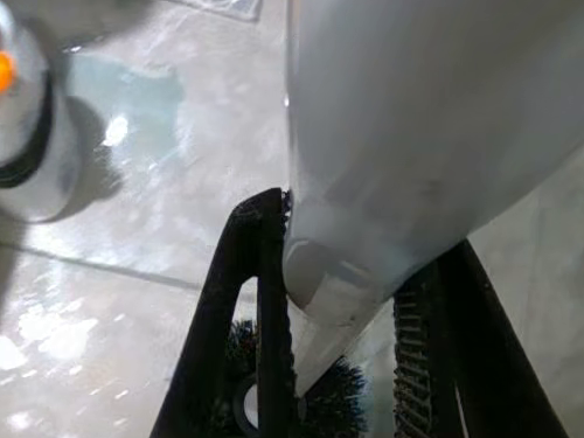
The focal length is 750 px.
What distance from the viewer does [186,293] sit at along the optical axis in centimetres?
60.8

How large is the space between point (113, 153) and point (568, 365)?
423mm

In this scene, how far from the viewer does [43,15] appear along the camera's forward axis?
649 mm

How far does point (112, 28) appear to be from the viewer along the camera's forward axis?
0.650 metres

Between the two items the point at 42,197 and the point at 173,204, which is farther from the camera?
the point at 173,204

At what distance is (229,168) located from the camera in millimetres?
628

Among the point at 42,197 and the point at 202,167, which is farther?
the point at 202,167

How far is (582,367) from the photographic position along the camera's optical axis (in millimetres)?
644

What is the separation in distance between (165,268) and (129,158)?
98 millimetres

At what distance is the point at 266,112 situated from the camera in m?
0.644

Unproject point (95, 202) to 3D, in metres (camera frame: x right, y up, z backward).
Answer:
(-0.164, 0.014, -0.620)

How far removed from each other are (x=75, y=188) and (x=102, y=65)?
0.357ft

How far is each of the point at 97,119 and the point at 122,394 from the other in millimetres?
229

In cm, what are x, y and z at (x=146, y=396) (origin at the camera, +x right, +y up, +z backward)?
(-11.6, -13.9, -58.5)

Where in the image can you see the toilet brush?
(332,430)

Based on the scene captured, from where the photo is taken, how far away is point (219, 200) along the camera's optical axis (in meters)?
0.626

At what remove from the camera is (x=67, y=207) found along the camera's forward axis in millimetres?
617
